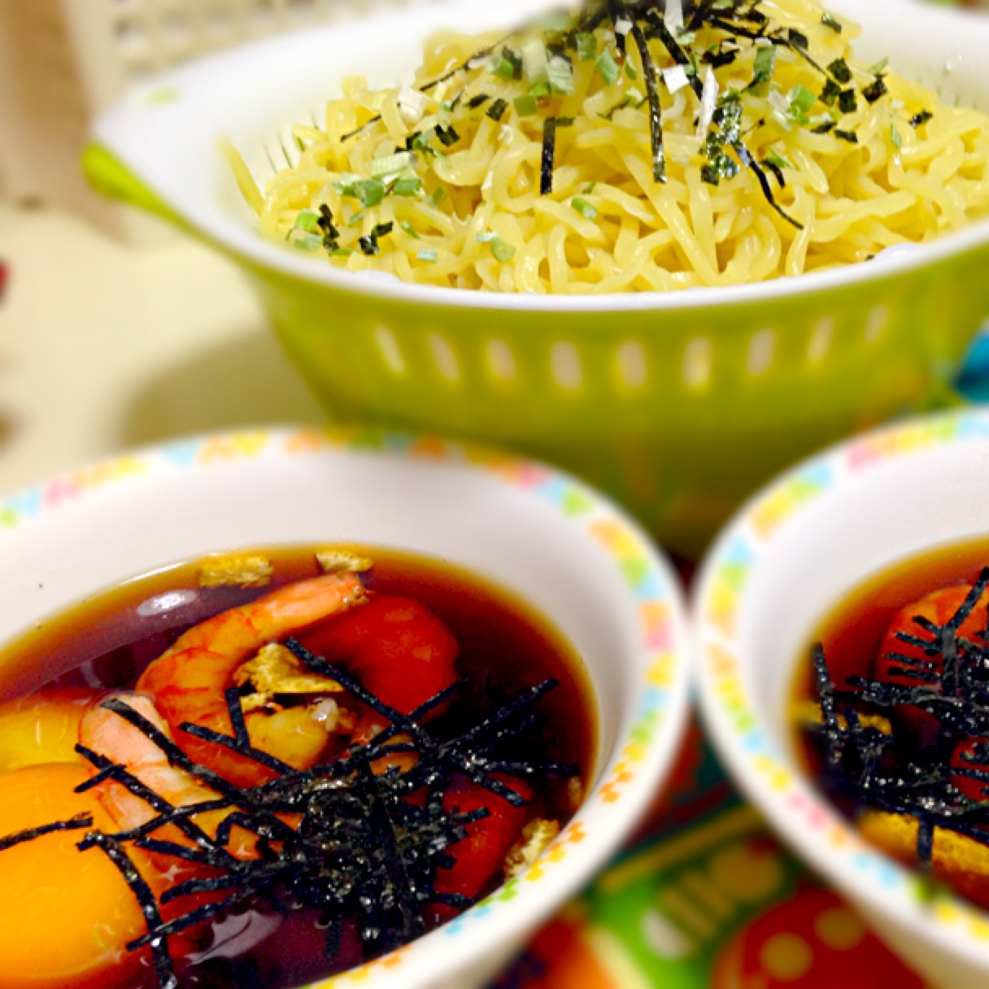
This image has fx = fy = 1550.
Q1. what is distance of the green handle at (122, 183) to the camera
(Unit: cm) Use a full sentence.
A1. The green handle at (122, 183) sits 36.8 cm from the camera.

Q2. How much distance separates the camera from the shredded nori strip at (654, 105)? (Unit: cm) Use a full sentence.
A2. The scene depth at the shredded nori strip at (654, 105) is 36.6 cm.

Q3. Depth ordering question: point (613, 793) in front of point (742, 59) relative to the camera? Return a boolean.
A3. true

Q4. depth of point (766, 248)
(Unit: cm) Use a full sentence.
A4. The distance from the camera to point (766, 248) is 36.8 cm.

